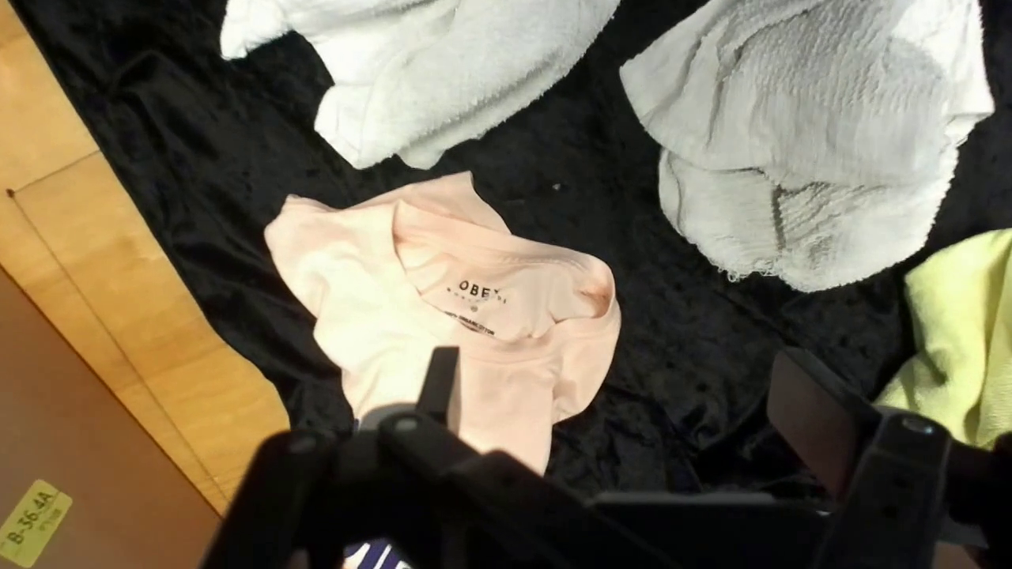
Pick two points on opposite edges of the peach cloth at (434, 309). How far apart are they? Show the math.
Real size: about 23.0 cm
Endpoints: (282, 209), (583, 408)
Size in pixels = sqrt((583 - 282)^2 + (408 - 209)^2) = 361 px
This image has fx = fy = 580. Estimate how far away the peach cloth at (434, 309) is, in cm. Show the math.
Depth = focal length * real size / size in pixels = 580 * 23.0 / 361 = 37.0 cm
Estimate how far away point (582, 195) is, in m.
0.38
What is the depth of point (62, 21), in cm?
35.0
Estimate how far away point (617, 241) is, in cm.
38.4
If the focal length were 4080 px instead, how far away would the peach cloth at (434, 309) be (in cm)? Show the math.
Depth = focal length * real size / size in pixels = 4080 * 23.0 / 361 = 259.9 cm
